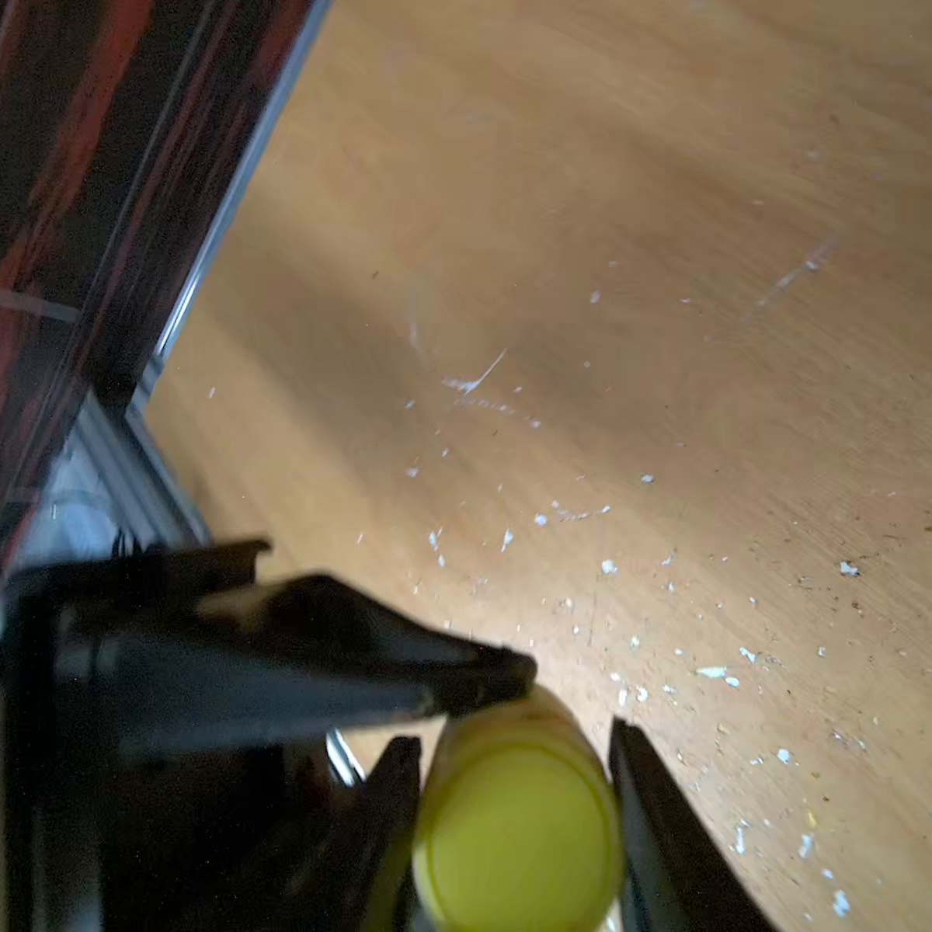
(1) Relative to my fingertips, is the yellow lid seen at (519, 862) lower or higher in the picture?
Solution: lower
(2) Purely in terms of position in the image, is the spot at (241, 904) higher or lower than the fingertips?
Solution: lower
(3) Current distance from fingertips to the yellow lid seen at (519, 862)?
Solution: 1.7 cm
